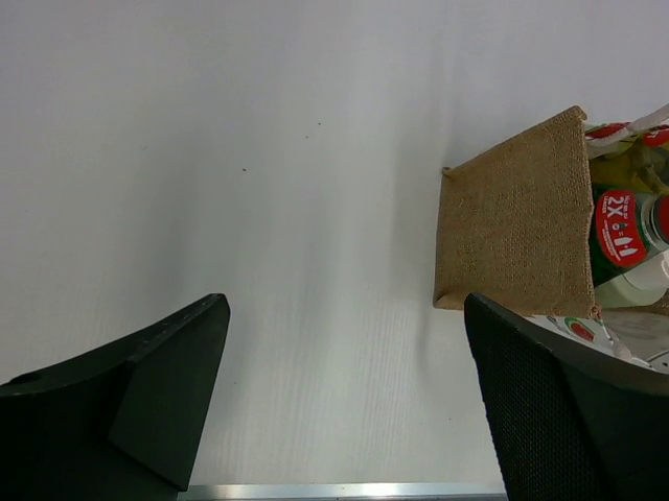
Q: Does the white cap lie left or right of the jaws? Reply in plain English.
A: Aligning the TCP with the white cap requires a shift to the right.
Q: In gripper-forward terms, how far away is the white cap from the tips? Round it. Reply in plain English.
A: The fingertips would draw even with the white cap after a forward move of 9 cm.
